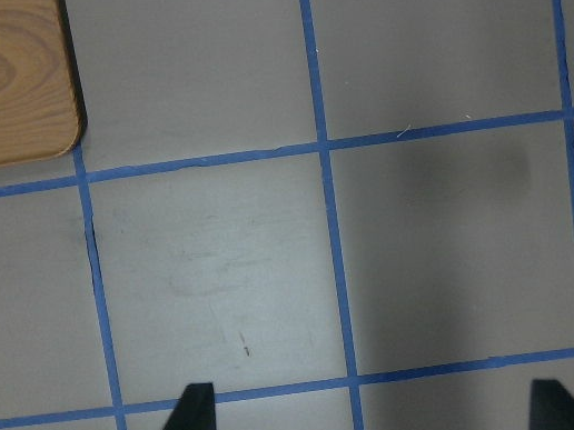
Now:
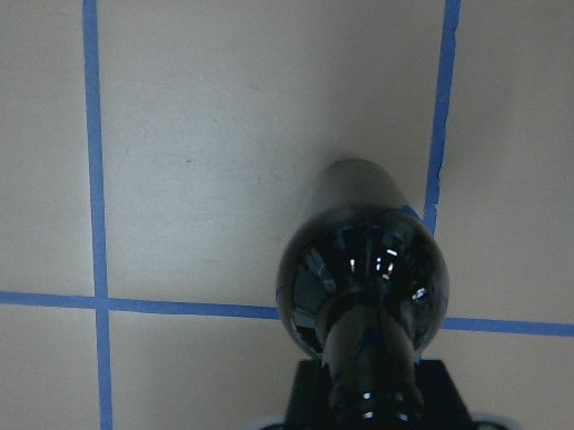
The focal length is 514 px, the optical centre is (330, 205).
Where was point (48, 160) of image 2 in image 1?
[305, 281]
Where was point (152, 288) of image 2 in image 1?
[389, 361]
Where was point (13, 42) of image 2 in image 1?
[276, 204]
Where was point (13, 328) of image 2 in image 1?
[287, 413]
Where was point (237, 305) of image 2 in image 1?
[453, 363]
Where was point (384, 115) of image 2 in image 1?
[537, 206]
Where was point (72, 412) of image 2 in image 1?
out of view
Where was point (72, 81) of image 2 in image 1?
[319, 223]
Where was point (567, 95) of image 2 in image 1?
out of view
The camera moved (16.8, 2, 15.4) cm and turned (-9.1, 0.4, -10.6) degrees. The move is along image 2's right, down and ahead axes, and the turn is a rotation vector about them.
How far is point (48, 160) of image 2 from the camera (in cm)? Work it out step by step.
Match in image 1: (305, 281)
Lens distortion: small
Without the rotation = (305, 281) rotated by (9.1, -0.4, 10.6) degrees = (296, 193)
Disparity in x = 296 - 48 = 248 px
Pixels from centre = 296 - 330 = -34 px
Depth = (focal length * move right - pixels from centre * move ahead) / disparity = (514 * 16.8 - (-34) * 15.4) / 248 = (8635.2 - (-523.6)) / 248 = 9158.8 / 248 = 36.9 cm
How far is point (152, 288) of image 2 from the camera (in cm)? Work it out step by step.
Match in image 1: (389, 361)
Lens distortion: small
Without the rotation = (389, 361) rotated by (9.1, -0.4, 10.6) degrees = (362, 283)
Disparity in x = 362 - 152 = 210 px
Pixels from centre = 362 - 330 = 32 px
Depth = (focal length * move right - pixels from centre * move ahead) / disparity = (514 * 16.8 - 32 * 15.4) / 210 = (8635.2 - 492.8) / 210 = 8142.4 / 210 = 38.8 cm
